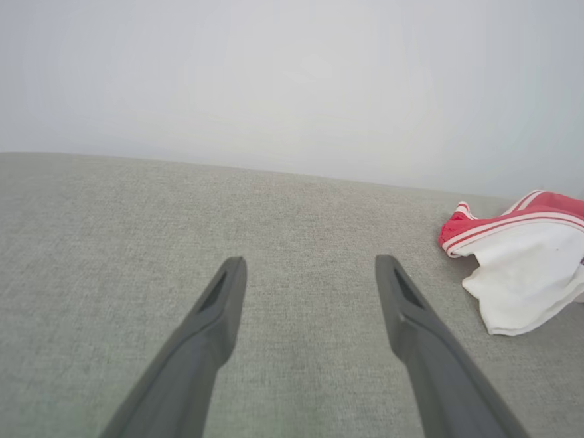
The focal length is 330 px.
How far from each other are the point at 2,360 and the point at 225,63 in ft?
1.32

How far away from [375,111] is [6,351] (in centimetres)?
48.4

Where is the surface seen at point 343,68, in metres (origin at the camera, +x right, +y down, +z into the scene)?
(0.073, -0.215, 0.455)

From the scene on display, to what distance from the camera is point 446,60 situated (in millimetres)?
455

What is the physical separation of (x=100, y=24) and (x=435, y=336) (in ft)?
1.68

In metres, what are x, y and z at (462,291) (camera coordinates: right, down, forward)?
(0.123, 0.053, 0.228)

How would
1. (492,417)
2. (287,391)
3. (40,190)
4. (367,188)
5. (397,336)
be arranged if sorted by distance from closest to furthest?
1. (492,417)
2. (397,336)
3. (287,391)
4. (40,190)
5. (367,188)

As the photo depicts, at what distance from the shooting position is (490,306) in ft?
0.69

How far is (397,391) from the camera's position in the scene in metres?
0.17

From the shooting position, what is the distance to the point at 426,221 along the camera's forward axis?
305mm

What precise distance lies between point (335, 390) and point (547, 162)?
63.8cm

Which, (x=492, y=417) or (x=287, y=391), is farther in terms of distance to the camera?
(x=287, y=391)

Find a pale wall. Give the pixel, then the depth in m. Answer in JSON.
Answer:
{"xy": [289, 68], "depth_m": 0.451}

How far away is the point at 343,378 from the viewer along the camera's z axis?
0.551 ft

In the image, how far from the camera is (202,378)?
7.1 centimetres

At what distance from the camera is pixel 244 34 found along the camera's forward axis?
16.71 inches

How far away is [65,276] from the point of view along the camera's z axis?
0.670 ft

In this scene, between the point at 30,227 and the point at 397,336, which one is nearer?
the point at 397,336
